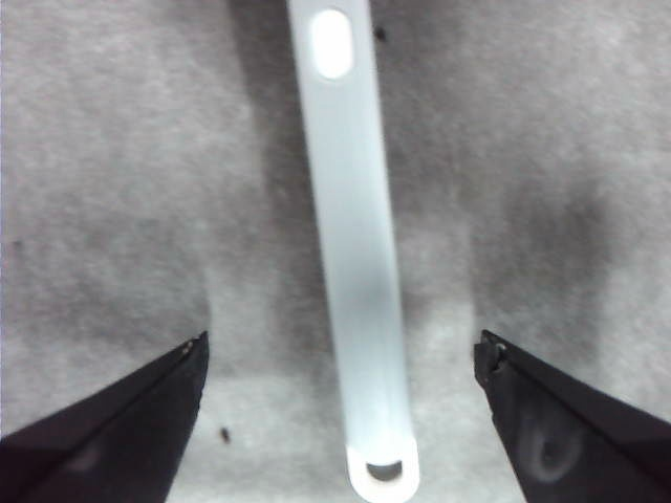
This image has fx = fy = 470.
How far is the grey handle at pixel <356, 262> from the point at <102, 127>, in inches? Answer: roughly 3.2 inches
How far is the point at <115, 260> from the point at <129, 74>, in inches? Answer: roughly 2.0 inches
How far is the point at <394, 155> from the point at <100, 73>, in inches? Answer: roughly 3.3 inches
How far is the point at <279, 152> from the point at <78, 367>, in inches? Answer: roughly 3.3 inches
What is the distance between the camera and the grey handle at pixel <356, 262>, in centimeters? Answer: 12.3 centimeters.
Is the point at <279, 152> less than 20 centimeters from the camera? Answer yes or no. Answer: Yes
